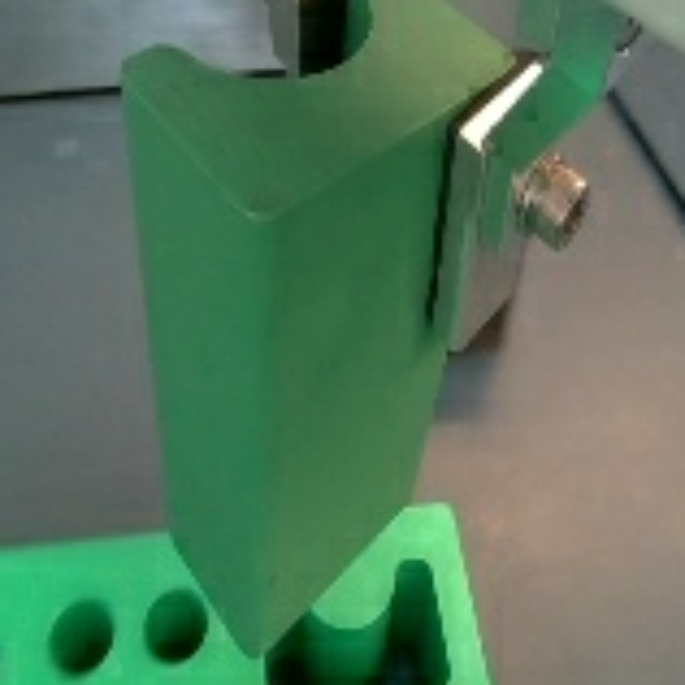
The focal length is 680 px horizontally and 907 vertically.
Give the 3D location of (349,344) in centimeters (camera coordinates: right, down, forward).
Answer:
(0.1, 0.0, 12.1)

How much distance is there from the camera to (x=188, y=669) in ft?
0.731

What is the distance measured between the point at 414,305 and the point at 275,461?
3.5cm

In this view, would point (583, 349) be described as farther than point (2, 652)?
Yes

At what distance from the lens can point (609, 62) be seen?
98mm

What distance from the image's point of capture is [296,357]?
0.111 m

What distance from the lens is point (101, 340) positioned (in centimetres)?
37.1

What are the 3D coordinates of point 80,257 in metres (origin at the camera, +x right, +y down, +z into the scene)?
(-0.156, -0.038, 0.407)

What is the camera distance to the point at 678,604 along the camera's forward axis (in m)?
0.296

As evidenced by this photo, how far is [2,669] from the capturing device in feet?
0.719

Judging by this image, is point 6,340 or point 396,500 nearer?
point 396,500

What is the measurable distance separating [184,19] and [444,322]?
0.443 m

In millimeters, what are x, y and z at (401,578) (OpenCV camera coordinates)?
(22, 67, 253)

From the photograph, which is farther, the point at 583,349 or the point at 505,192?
the point at 583,349

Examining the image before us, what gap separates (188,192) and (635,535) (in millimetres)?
279

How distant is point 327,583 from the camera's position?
0.163 meters

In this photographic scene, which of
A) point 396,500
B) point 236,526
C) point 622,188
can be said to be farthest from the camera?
point 622,188

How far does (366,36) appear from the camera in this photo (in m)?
0.128

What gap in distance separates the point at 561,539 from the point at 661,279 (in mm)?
171

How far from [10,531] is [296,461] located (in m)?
0.233

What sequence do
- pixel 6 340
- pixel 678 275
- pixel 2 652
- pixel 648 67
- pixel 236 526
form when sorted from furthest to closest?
1. pixel 648 67
2. pixel 678 275
3. pixel 6 340
4. pixel 2 652
5. pixel 236 526

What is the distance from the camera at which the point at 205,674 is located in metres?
0.222

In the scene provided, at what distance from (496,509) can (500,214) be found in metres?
0.226
